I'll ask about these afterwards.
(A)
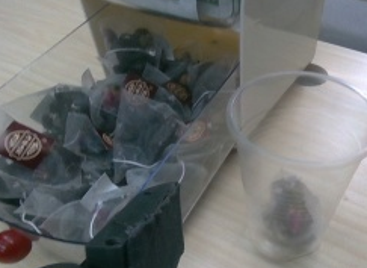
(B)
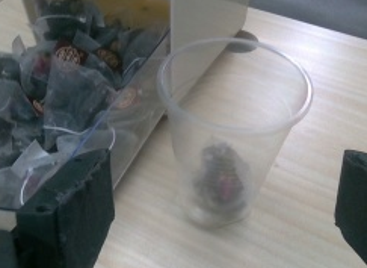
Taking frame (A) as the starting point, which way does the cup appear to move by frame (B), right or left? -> left
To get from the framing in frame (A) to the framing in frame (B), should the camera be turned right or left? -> right
